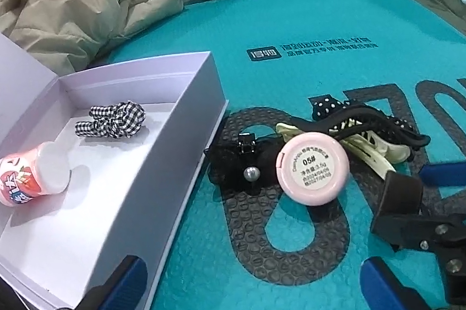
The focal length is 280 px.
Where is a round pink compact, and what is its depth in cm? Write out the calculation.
Location: (312, 169)
Edges: (291, 198), (333, 138)
Span in the image = √((333 - 291)² + (198 - 138)²) = 73 px
Real span ≈ 4.9 cm
Depth = focal length · real span / span in the image = 280 · 4.9 / 73 = 18.8 cm
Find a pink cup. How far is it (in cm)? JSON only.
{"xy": [30, 175], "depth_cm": 18.6}
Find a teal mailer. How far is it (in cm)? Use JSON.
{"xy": [353, 25], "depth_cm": 37.9}
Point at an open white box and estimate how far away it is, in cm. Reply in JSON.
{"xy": [156, 160], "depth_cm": 15.8}
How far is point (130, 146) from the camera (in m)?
0.242
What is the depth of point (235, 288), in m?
0.162
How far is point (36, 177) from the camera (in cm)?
18.6
